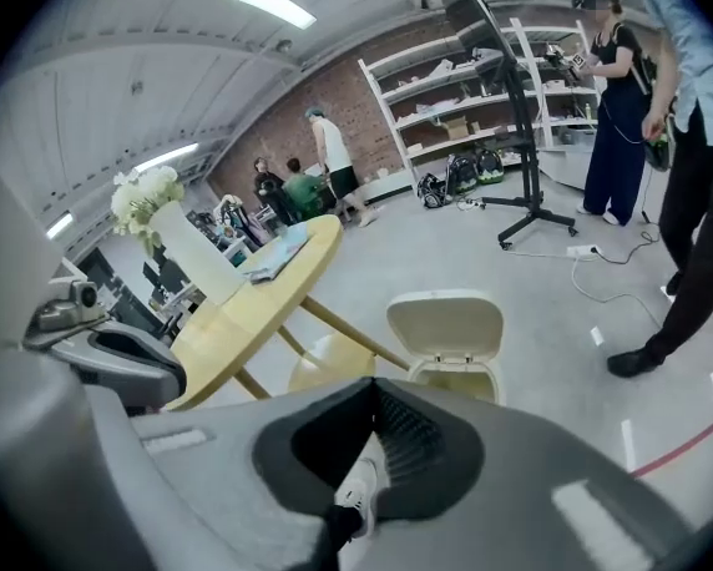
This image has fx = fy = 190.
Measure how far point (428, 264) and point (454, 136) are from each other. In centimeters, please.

Approx. 190.6 cm.

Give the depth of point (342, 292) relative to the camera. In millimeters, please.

Approx. 1578 mm.

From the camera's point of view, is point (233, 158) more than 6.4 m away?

No.

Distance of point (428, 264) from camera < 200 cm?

Yes.

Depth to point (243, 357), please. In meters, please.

Approx. 0.193 m.

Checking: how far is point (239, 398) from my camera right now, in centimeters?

Approx. 118.6 cm.

